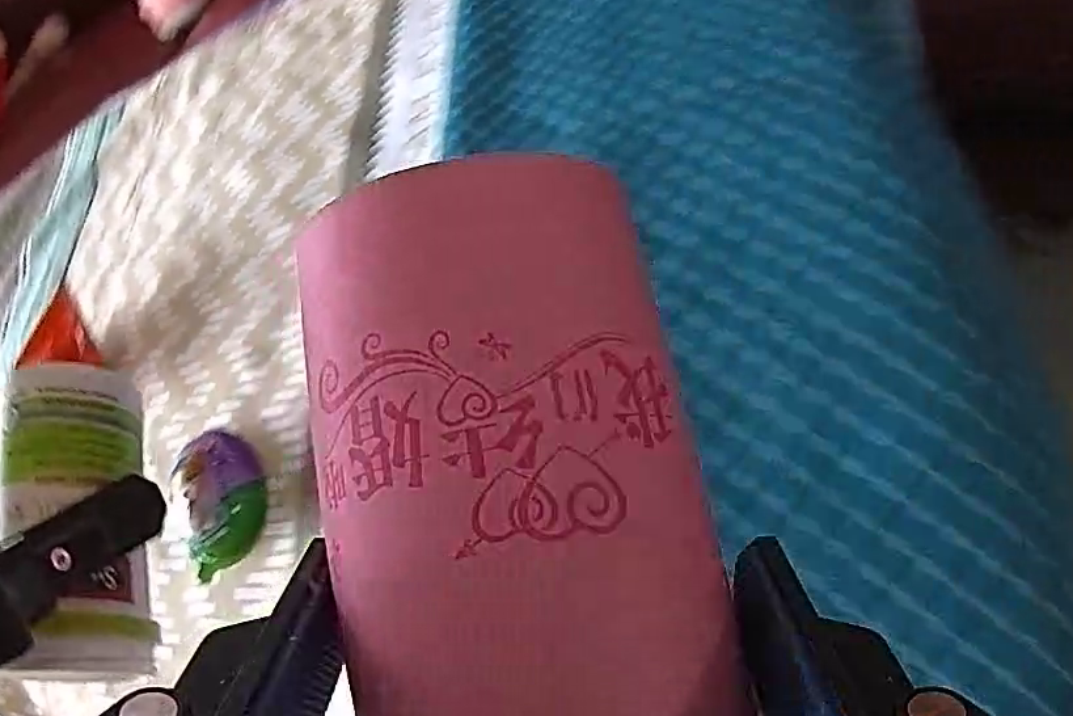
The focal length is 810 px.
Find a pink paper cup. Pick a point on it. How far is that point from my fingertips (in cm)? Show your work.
Where the fingertips would meet: at (549, 578), depth ≈ 12.9 cm
Pink paper cup: at (518, 508), depth ≈ 9.2 cm
Forward = object depth − fingertip depth = 9.2 − 12.9 = -3.7 cm
Right of the fingertips ≈ -0.4 cm
Down from the fingertips ≈ -1.9 cm
Total distance = √(forward² + right² + down²) = √((-3.7)² + (-0.4)² + (-1.9)²) = 4.2 cm
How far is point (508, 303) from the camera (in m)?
0.10
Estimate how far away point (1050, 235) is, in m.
0.71
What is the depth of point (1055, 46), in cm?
40.5
